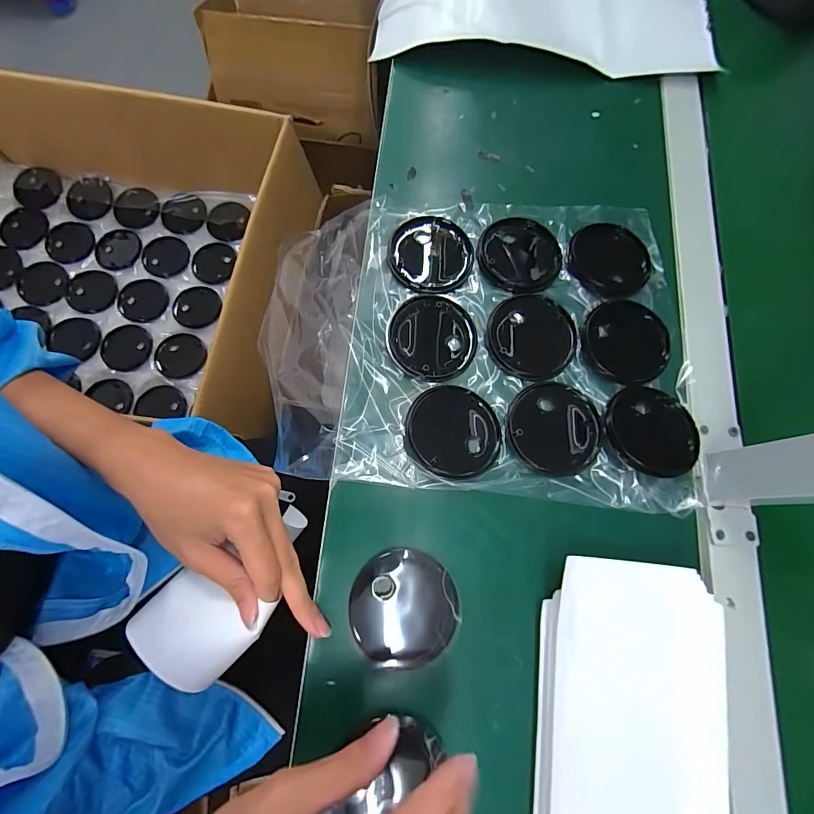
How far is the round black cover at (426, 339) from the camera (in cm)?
34.8
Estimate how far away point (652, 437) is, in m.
0.33
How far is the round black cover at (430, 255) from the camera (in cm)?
36.9
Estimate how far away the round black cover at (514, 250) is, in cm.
37.3
